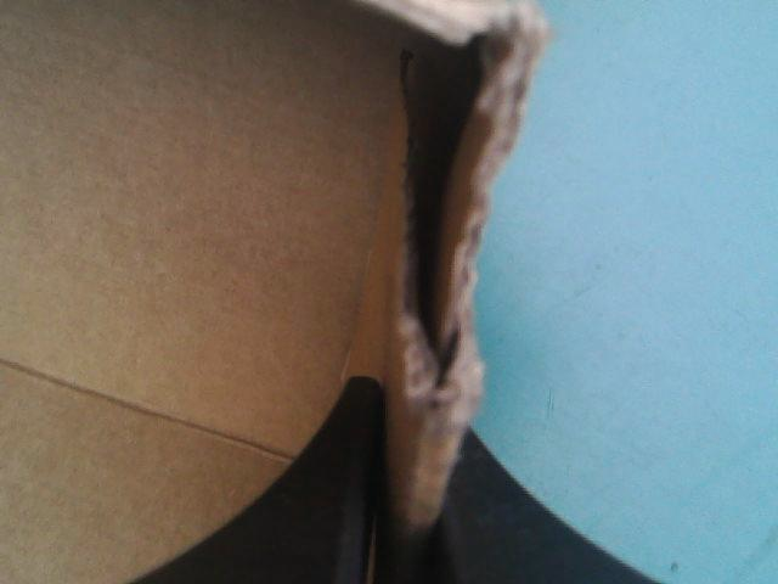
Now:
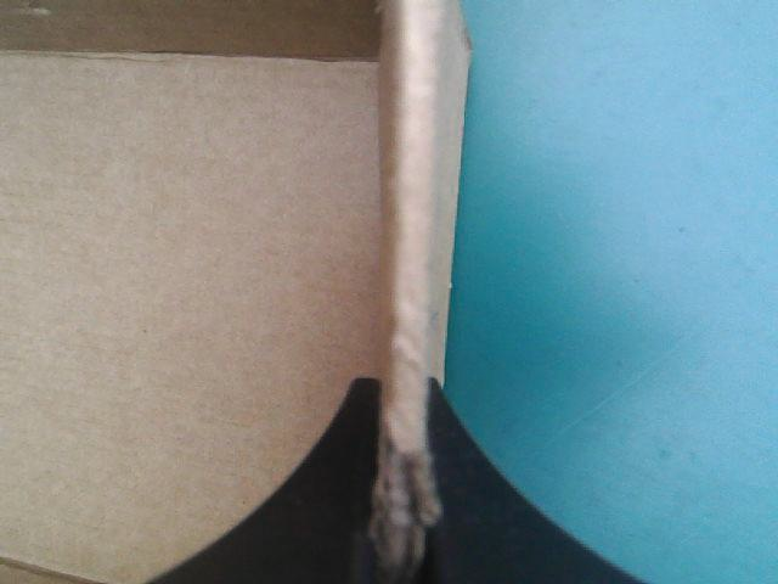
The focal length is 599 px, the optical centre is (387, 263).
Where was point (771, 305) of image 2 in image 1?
[716, 234]
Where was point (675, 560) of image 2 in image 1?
[626, 410]
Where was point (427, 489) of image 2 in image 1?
on the gripper
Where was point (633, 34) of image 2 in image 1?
[655, 35]
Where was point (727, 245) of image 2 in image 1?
[694, 188]
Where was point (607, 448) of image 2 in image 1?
[590, 323]
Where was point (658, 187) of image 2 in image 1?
[655, 142]
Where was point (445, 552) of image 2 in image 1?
on the gripper
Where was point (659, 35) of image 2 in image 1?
[671, 40]
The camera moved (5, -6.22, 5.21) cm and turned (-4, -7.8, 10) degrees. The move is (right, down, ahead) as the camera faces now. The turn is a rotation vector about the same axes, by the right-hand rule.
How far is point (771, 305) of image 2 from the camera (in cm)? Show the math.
In image 1: (716, 234)
Lens distortion: small
Without the rotation = (716, 234) rotated by (4, 7.8, -10) degrees = (820, 117)
Parallax in y = 117 − 305 = -188 px
Pixels from centre = 117 − 263 = -146 px
Depth = (focal length × move down − pixels from centre × move ahead) / parallax = (599 × (-6.22) − (-146) × 5.21) / (-188) = (-3725.78 − (-760.66)) / (-188) = -2965.12 / (-188) = 15.8 cm
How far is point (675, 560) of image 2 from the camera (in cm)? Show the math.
In image 1: (626, 410)
Lens distortion: small
Without the rotation = (626, 410) rotated by (4, 7.8, -10) degrees = (743, 322)
Parallax in y = 322 − 560 = -238 px
Pixels from centre = 322 − 263 = 59 px
Depth = (focal length × move down − pixels from centre × move ahead) / parallax = (599 × (-6.22) − 59 × 5.21) / (-238) = (-3725.78 − 307.39) / (-238) = -4033.17 / (-238) = 16.9 cm
